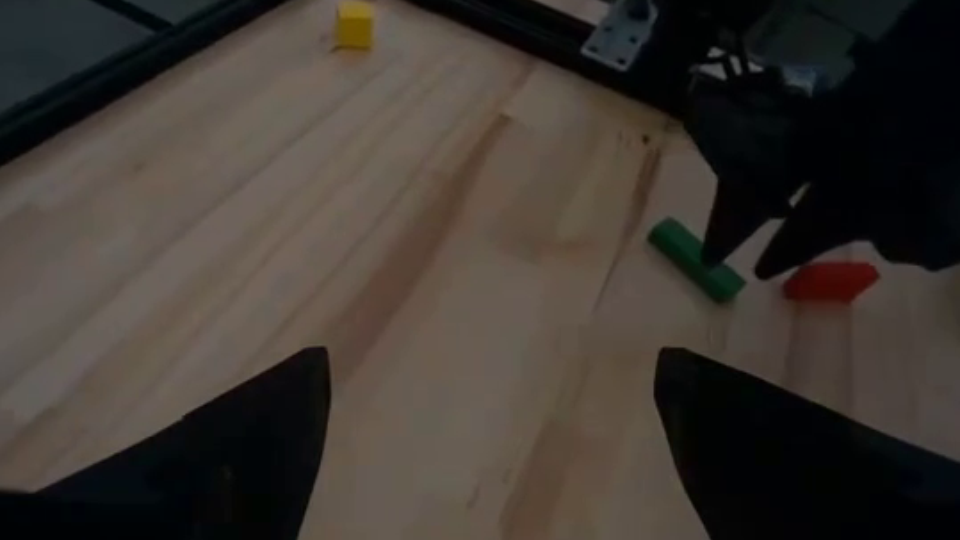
> How far must the fingertips go to be at the red block? (in mm) Roughly is fine. Say it as you would aloud.
Four hundred twenty-five millimetres.
> How far away is the green cube from the hand's fingertips? (in mm) Roughly is fine. Say it as you would aloud.
Three hundred seventy millimetres.
